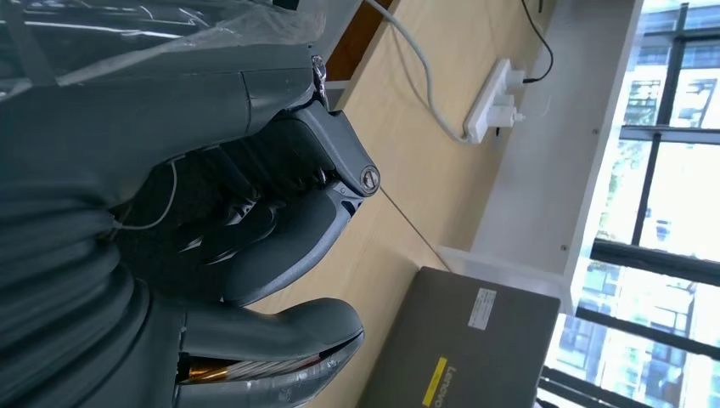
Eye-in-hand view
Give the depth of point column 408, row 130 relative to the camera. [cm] 55.7 cm
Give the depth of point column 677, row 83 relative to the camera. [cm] 302.7 cm
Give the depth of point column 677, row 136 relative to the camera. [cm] 284.5 cm
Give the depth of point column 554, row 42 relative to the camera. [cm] 92.9 cm
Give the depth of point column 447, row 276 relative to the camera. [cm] 61.3 cm
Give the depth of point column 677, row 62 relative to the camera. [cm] 308.5 cm
